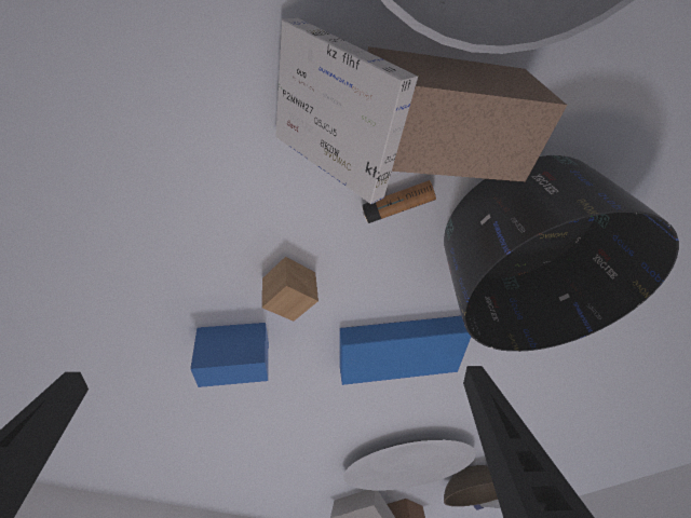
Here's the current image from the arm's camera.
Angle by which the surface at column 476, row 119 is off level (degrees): 0
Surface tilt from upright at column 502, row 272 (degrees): 89
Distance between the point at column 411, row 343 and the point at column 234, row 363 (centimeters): 16.5
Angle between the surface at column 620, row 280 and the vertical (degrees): 6
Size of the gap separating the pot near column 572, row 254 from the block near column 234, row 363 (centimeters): 16.7
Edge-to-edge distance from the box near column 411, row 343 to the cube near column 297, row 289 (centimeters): 7.0
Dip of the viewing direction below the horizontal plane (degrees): 45
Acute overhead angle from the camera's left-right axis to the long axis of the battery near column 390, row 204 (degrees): 20
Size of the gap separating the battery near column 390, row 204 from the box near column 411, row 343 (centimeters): 13.6
